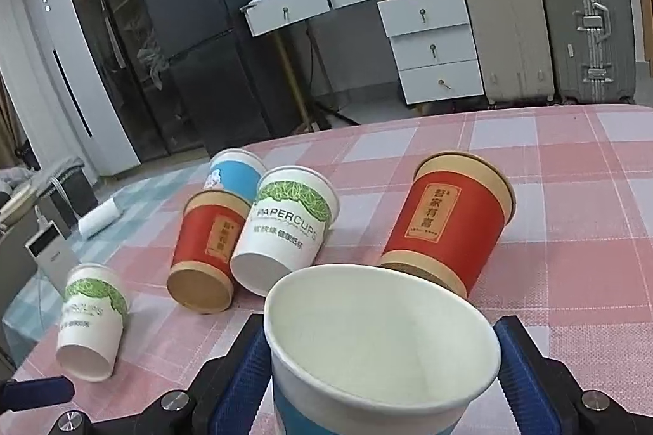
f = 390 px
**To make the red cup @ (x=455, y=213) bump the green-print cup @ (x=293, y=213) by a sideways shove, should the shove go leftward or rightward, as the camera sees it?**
leftward

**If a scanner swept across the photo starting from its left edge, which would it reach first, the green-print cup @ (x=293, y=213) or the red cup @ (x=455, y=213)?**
the green-print cup

